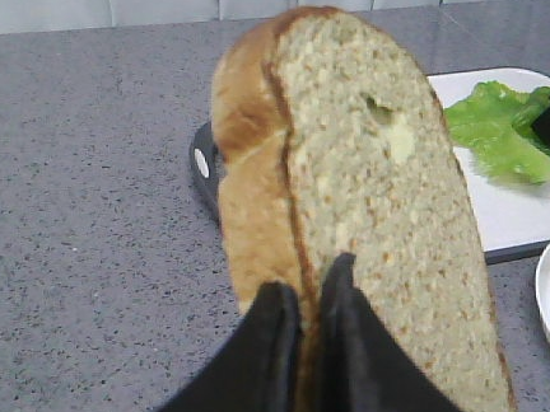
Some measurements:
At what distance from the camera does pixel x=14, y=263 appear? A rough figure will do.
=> 16 inches
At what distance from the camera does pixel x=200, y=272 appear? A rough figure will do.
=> 15 inches
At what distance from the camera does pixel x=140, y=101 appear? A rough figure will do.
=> 22 inches
